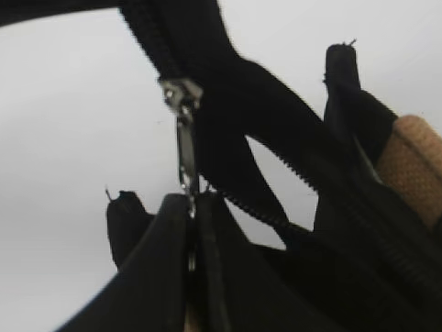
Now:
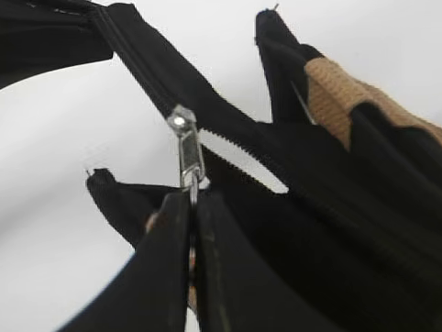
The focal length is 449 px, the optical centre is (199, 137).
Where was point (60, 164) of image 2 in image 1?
[17, 162]
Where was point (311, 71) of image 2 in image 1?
[404, 127]
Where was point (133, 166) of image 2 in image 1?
[103, 179]
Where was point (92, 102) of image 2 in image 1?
[64, 99]
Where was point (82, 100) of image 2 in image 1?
[54, 95]
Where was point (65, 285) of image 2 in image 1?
[3, 304]
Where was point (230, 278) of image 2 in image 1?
on the gripper
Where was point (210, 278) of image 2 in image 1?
on the gripper
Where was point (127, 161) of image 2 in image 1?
[96, 172]
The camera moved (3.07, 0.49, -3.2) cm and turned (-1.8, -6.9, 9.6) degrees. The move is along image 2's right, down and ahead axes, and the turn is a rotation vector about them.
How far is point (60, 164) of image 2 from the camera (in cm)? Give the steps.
In image 1: (17, 162)
Lens distortion: small
Without the rotation = (17, 162) rotated by (1.8, 6.9, -9.6) degrees = (83, 172)
Parallax in x = 83 - 60 = 23 px
Pixels from centre = 83 - 199 = -116 px
Depth = (focal length * move right - pixels from centre * move ahead) / parallax = (449 * 3.07 - (-116) * (-3.2)) / 23 = (1378.43 - 371.2) / 23 = 1007.23 / 23 = 43.8 cm
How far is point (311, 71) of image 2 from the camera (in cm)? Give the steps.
In image 1: (404, 127)
Lens distortion: small
Without the rotation = (404, 127) rotated by (1.8, 6.9, -9.6) degrees = (468, 71)
Parallax in x = 468 - 311 = 157 px
Pixels from centre = 468 - 199 = 269 px
Depth = (focal length * move right - pixels from centre * move ahead) / parallax = (449 * 3.07 - 269 * (-3.2)) / 157 = (1378.43 - (-860.8)) / 157 = 2239.23 / 157 = 14.3 cm
